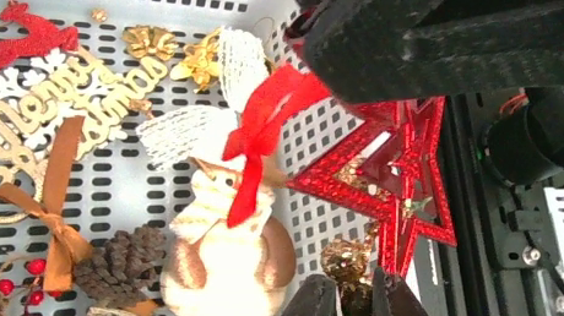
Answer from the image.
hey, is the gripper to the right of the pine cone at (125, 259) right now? Yes
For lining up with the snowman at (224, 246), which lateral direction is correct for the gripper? Left
